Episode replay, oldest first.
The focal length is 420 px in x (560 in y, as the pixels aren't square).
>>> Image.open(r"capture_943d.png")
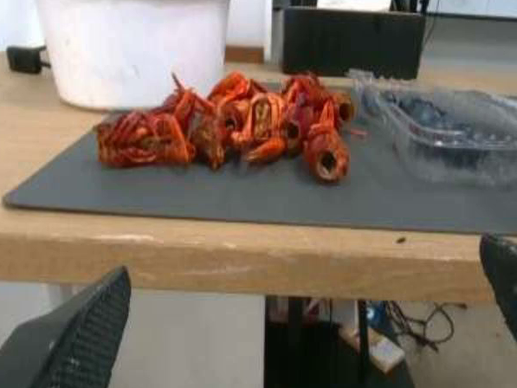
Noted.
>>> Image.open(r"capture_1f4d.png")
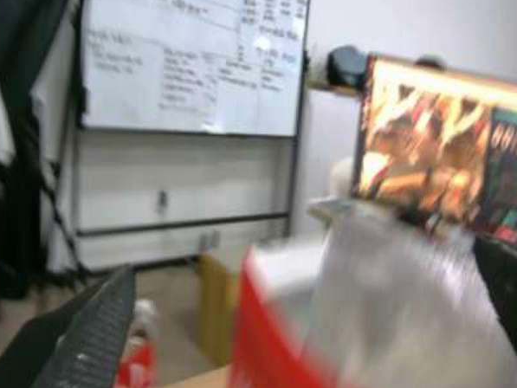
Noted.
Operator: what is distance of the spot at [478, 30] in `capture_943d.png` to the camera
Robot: 297.3 centimeters or so.
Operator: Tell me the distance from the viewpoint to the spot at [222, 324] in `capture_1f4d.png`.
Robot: I'd say 187.9 centimeters.
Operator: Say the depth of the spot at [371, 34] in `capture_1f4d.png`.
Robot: It's about 313.0 centimeters away.
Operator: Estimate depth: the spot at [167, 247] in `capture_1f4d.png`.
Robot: Roughly 291.5 centimeters.
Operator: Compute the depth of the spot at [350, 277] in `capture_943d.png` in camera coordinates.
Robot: It's roughly 22.6 centimeters from the lens.
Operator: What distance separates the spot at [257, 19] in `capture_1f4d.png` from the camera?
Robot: The depth is 265.8 centimeters.
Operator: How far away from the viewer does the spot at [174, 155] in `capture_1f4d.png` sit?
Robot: Somewhere near 281.9 centimeters.
